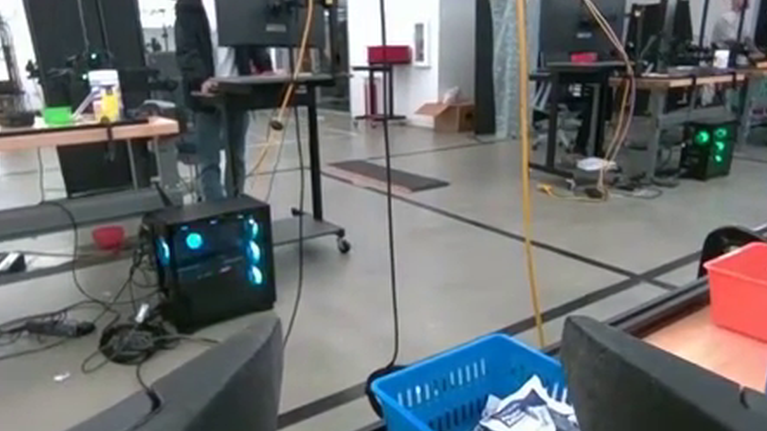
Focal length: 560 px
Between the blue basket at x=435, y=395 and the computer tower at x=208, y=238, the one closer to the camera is the blue basket.
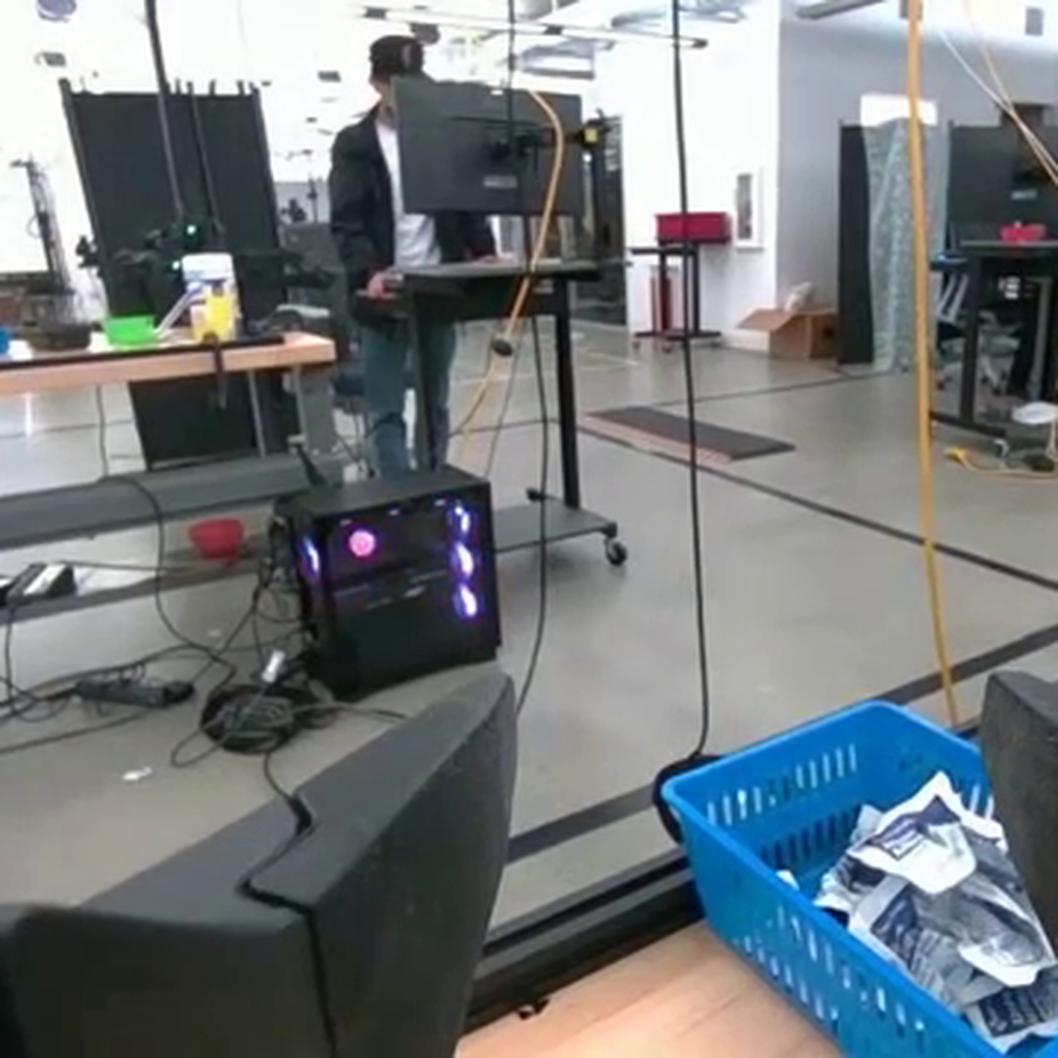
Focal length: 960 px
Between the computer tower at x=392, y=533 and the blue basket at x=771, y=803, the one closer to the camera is the blue basket.
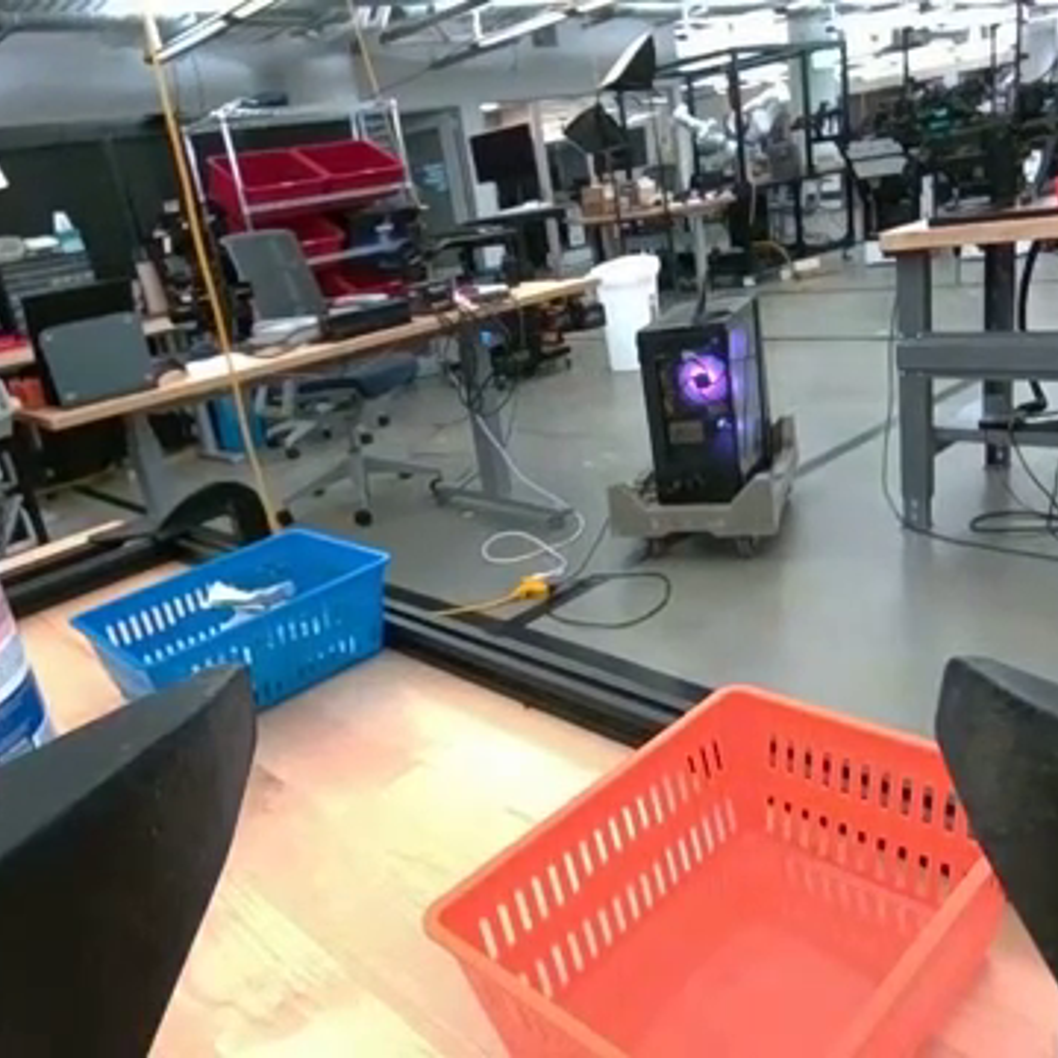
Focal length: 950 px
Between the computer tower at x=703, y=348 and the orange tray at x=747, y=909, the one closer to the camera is the orange tray.
